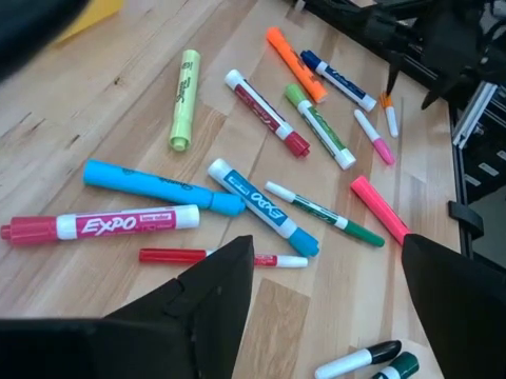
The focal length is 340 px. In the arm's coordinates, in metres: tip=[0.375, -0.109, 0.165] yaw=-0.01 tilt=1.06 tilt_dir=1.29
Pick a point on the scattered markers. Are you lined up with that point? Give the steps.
Scattered markers: at (268, 200)
Going straight down, the gripper lands at: (209, 357)
Error right in the picture ≈ 0.027 m
Error up in the picture ≈ 0.126 m
Picture right, in the arm's axes = (cos(yaw), sin(yaw)) = (cos(-0.01), sin(-0.01)) = (1.000, -0.010)
Picture up, in the arm's axes = (-sin(yaw), cos(yaw)) = (0.010, 1.000)
Move = error right × picture right + error up × picture up = 0.027 × (1.000, -0.010) + 0.126 × (0.010, 1.000) = (0.028, 0.126) m
New position = tip + move = (0.375, -0.109) + (0.028, 0.126) = (0.403, 0.017) m
Distance to move = √(0.028² + 0.126²) = 0.129 m
Lined up (within 0.02 m)? 0.129 ≥ 0.02, so no
